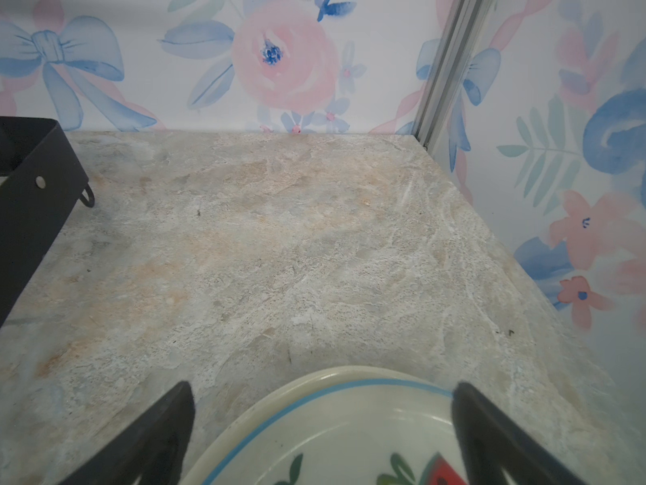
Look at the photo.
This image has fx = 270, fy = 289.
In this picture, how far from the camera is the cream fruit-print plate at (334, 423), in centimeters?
Maybe 14.0 centimeters.
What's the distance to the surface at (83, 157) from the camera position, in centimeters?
30.6 centimeters from the camera.
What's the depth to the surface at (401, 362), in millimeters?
192 millimeters or so.
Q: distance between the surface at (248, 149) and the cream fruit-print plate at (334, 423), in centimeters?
It comes to 31.4 centimeters.
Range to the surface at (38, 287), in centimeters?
It's about 19.8 centimeters away.
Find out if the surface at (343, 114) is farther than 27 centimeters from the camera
Yes
